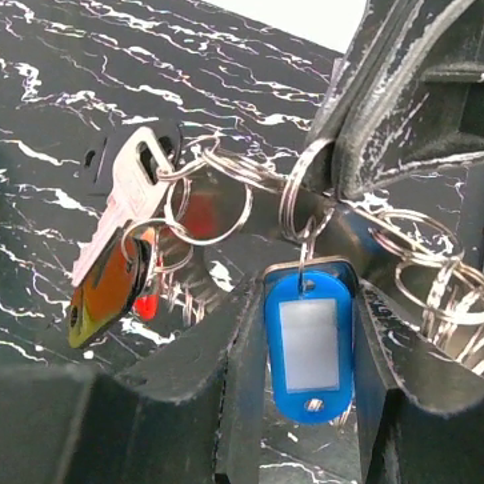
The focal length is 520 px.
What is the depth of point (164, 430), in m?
0.046
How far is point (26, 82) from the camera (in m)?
0.552
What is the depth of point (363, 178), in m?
0.108
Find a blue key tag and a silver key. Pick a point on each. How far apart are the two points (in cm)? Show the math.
Blue key tag: pixel (311, 299), depth ≈ 12.9 cm
Silver key: pixel (136, 199), depth ≈ 15.9 cm
Offset across the image ≈ 6.0 cm
Depth offset = 15.9 - 12.9 = 3.0 cm
Total distance = sqrt(offset across the image^2 + depth offset^2) = sqrt(6.0^2 + 3.0^2) = 6.7 cm
